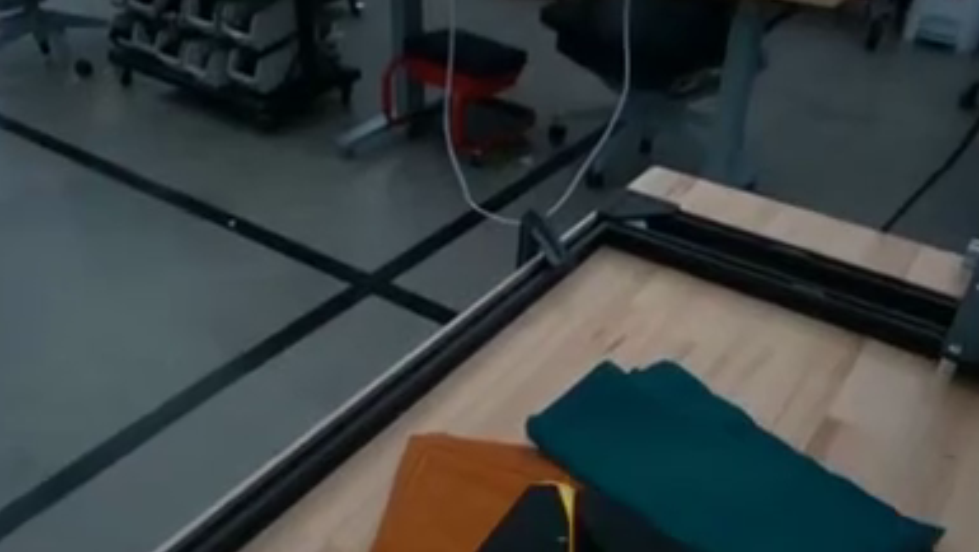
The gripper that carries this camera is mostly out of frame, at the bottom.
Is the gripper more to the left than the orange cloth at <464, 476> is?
No.

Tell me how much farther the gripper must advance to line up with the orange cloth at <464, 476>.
15.0 inches along the approach axis.

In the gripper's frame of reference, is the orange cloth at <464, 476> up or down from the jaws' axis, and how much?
It's 7.0 inches down in the gripper's frame.

